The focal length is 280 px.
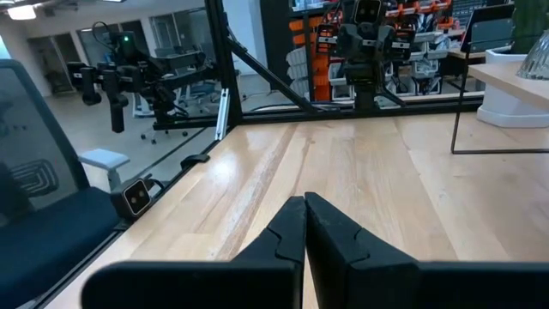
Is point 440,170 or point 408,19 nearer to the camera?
point 440,170

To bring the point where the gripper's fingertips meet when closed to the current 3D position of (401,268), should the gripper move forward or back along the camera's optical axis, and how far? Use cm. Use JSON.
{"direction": "back", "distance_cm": 7.2}

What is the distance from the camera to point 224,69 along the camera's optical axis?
74.3 centimetres

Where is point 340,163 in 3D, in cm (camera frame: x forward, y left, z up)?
(50.0, -11.4, -1.3)

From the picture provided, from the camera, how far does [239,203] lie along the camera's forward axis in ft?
1.382

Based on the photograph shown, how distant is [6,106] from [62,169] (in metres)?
0.313

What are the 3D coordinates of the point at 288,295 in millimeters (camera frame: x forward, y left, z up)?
(35, -2, -18)

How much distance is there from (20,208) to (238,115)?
1032 millimetres

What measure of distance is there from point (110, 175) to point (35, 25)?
421.1 cm

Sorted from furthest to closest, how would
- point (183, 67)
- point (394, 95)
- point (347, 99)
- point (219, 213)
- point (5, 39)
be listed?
point (5, 39) → point (347, 99) → point (183, 67) → point (394, 95) → point (219, 213)

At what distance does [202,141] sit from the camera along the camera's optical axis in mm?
723

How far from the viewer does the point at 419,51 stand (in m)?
2.203

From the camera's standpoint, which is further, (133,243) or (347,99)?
(347,99)

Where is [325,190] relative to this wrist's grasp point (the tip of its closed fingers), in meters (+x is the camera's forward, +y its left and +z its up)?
(0.316, -0.064, -0.034)

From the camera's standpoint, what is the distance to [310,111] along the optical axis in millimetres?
751

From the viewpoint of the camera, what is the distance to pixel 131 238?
378mm

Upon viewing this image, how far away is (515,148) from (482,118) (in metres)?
0.153

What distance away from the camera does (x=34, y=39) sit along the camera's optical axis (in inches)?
152.22

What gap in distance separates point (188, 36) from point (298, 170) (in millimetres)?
4639

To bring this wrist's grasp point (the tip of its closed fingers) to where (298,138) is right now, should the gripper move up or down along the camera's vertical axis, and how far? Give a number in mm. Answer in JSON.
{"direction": "up", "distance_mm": 60}

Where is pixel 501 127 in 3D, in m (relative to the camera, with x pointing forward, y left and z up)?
(0.552, -0.453, 0.059)

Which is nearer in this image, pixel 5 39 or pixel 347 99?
pixel 347 99

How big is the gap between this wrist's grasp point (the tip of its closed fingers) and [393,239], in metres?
0.247

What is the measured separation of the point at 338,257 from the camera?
2.46 inches

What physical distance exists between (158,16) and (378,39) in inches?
185.71

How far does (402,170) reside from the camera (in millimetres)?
449

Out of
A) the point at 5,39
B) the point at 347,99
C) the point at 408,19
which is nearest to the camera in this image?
the point at 347,99
